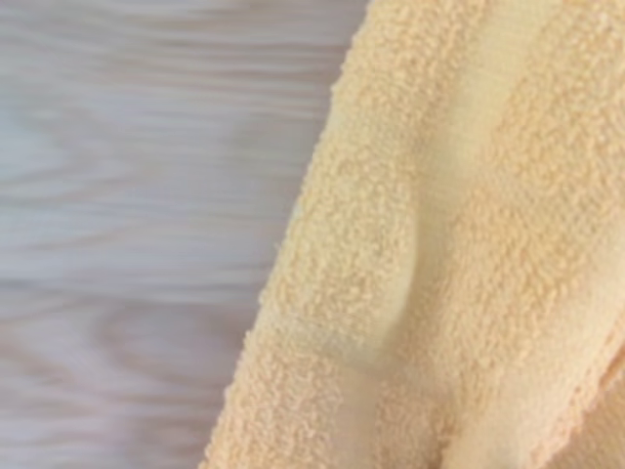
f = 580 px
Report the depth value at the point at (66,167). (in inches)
6.2 in
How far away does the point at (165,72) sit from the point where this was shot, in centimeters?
16.1 cm
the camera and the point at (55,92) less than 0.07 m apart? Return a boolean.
false
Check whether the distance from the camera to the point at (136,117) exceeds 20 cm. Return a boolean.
false
